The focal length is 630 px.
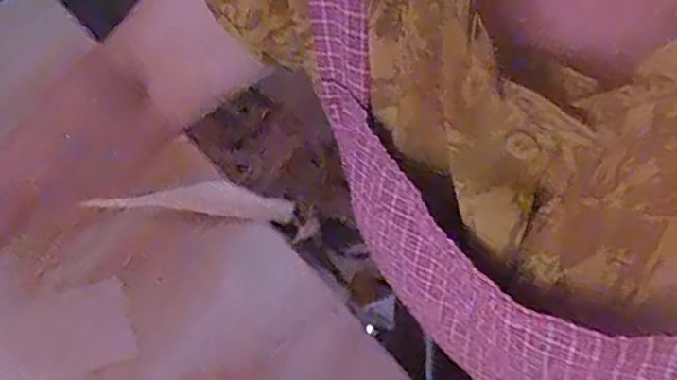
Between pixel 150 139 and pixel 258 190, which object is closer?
pixel 150 139

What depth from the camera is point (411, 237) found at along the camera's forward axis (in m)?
0.295

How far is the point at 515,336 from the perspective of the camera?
9.48 inches

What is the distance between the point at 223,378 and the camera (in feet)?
1.975

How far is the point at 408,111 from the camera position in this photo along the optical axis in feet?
0.890

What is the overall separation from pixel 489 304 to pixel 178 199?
1.768 feet

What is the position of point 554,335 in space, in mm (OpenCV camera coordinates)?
(76, 51, 223)

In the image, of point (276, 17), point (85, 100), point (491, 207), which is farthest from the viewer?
point (85, 100)

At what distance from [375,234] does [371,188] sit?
28 mm

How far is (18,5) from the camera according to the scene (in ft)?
1.748

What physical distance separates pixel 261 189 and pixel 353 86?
0.495m

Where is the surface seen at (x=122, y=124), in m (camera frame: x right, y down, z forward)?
(-0.228, -0.069, 0.664)

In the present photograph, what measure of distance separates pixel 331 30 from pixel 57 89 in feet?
1.320

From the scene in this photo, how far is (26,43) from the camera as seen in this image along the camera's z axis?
0.551 m

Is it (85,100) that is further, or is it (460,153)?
(85,100)

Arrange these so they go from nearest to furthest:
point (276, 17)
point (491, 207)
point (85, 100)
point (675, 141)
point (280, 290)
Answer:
point (675, 141) → point (491, 207) → point (276, 17) → point (85, 100) → point (280, 290)

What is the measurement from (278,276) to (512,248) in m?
0.492

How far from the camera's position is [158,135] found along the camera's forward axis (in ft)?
2.291

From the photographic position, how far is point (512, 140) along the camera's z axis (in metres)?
0.230

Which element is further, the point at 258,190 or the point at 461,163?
the point at 258,190

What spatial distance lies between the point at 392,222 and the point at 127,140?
1.502 feet

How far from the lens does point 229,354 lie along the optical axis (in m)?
0.621

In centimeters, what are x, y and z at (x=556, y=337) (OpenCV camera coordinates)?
(7.7, 5.2, 22.3)
